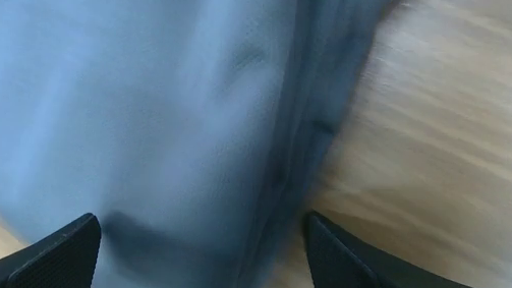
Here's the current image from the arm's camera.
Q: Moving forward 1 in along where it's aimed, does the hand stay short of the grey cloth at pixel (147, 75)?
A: yes
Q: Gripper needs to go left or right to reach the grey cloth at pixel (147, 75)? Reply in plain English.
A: To grasp the grey cloth at pixel (147, 75), the jaws have to slide left.
